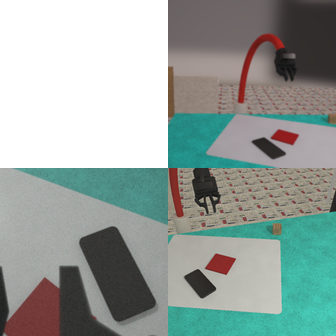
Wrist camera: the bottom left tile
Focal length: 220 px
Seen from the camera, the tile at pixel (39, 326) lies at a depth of 324 mm.
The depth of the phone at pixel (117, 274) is 362 mm.
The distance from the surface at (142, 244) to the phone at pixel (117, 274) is 73 mm.
